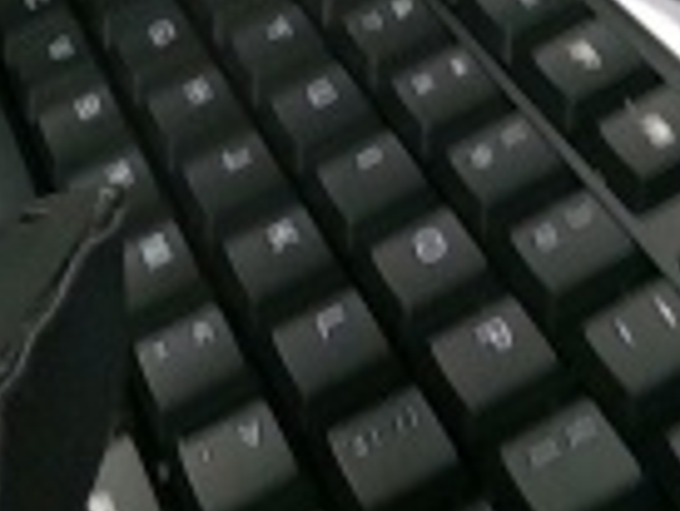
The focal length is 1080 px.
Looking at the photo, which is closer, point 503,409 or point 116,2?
point 503,409

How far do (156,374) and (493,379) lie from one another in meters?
0.050

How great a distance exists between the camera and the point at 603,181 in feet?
0.553

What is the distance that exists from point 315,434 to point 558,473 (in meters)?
0.034

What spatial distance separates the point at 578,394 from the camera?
148mm

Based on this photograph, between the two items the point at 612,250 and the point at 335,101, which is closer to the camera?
the point at 612,250

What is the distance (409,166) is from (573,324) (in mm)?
37

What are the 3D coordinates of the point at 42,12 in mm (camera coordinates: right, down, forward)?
(-61, -50, 217)

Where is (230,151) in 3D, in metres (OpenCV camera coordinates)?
(-0.019, -0.018, 0.185)

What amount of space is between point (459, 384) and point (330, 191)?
41 millimetres

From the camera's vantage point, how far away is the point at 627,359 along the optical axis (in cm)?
14.7

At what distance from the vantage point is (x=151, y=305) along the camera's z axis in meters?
0.170

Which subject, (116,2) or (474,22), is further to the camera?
(116,2)

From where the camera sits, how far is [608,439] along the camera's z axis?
5.59 inches

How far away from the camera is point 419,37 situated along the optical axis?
0.189 metres

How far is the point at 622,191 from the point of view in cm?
16.5

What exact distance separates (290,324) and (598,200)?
50mm

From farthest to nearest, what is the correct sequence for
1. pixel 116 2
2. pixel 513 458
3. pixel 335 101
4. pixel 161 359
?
pixel 116 2 → pixel 335 101 → pixel 161 359 → pixel 513 458

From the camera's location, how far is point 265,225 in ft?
0.569

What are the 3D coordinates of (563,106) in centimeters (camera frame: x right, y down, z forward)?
(3.6, -2.4, 17.4)

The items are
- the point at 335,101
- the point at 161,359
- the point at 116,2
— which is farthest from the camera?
the point at 116,2

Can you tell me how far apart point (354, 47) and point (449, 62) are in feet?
0.061

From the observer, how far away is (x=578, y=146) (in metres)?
0.172
